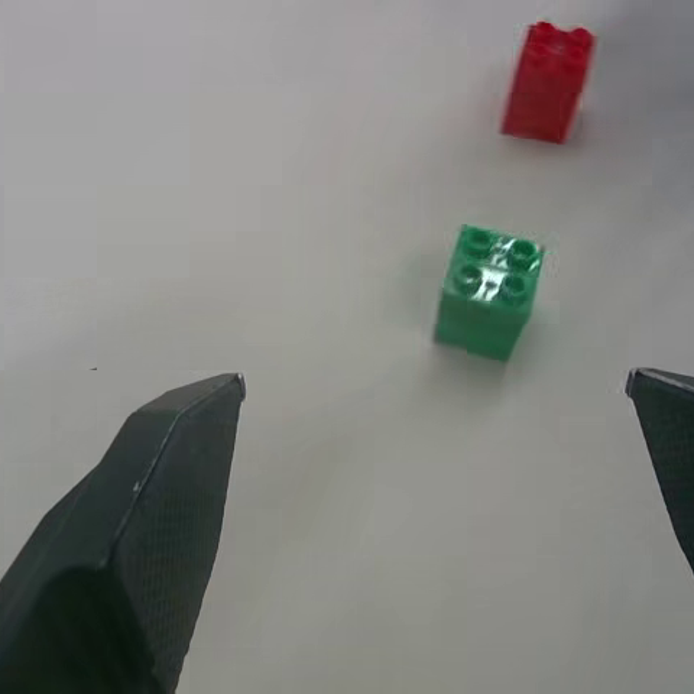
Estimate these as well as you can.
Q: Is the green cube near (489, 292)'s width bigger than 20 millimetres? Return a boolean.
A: true
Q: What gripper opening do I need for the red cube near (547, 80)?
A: around 33 millimetres
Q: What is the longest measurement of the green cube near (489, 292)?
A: around 46 millimetres
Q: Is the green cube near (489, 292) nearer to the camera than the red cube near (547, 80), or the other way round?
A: the green cube
